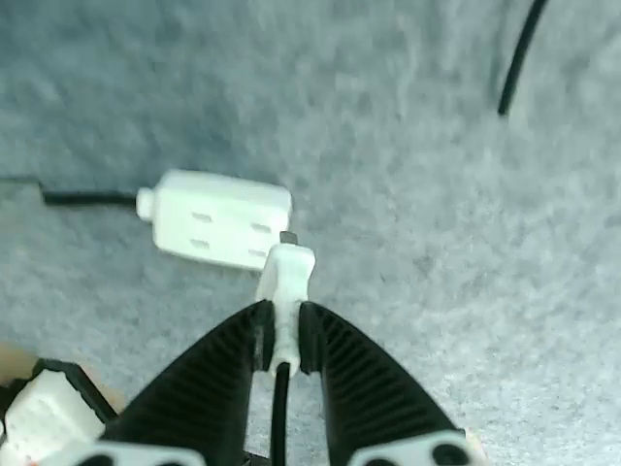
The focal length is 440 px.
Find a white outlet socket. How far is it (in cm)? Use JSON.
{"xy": [215, 219], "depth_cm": 16.0}
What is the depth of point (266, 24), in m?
0.14
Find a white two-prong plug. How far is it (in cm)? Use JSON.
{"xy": [285, 277], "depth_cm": 13.9}
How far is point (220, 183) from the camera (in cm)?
16.3
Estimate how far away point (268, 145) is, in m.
0.16
